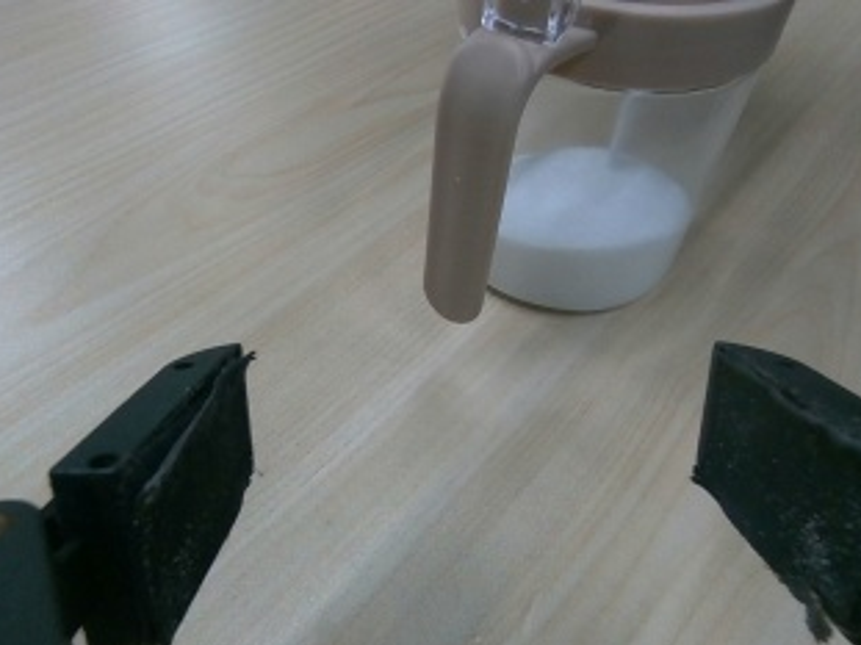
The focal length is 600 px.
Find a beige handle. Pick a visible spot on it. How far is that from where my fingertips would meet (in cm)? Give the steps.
Where the fingertips would meet: pixel (480, 372), depth ≈ 11.4 cm
Beige handle: pixel (499, 65), depth ≈ 11.6 cm
Ahead = object depth − fingertip depth = 11.6 − 11.4 = 0.2 cm
Right of the fingertips ≈ 0.4 cm
Down from the fingertips ≈ -5.9 cm
Distance = √(ahead² + right² + down²) = √(0.2² + 0.4² + (-5.9)²) = 5.9 cm
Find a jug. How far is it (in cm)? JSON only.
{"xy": [591, 175], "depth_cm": 15.5}
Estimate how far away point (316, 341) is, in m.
0.183
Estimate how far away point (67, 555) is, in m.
0.063
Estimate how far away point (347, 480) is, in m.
0.154
